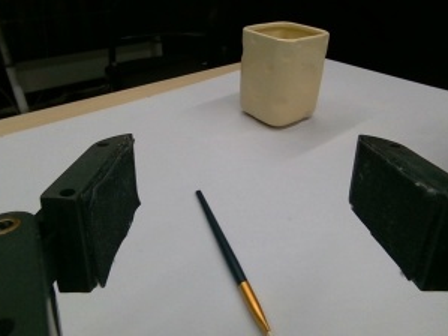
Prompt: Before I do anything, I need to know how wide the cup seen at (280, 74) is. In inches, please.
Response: 4.0 inches.

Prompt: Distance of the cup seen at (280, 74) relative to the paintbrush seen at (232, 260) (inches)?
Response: 8.7 inches.

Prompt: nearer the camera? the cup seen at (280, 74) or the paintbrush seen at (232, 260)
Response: The paintbrush.

